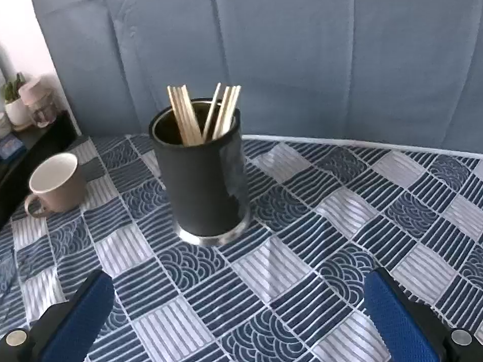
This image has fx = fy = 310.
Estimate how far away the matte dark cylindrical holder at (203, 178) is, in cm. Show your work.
Physical size ≈ 10.0 cm
Opposite edges: (162, 179), (244, 171)
Size in the image = sqrt((244 - 162)^2 + (179 - 171)^2) = 82 px
Distance from the camera = focal length * physical size / size in the image = 310 * 10.0 / 82 = 37.8 cm
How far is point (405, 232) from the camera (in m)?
0.397
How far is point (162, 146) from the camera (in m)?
0.328
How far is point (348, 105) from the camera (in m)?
0.491
